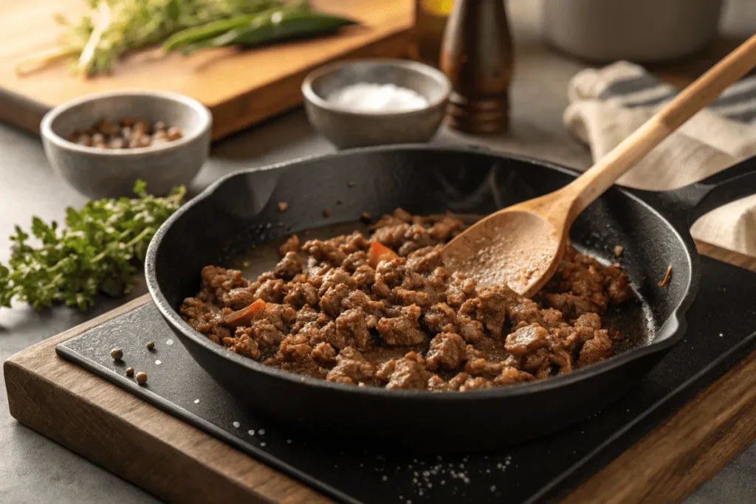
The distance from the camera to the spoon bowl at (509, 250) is 31 inches.
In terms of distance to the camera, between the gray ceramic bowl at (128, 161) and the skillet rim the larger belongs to the gray ceramic bowl.
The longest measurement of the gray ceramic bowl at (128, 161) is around 4 inches.
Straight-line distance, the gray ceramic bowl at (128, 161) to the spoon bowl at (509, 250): 10 inches.
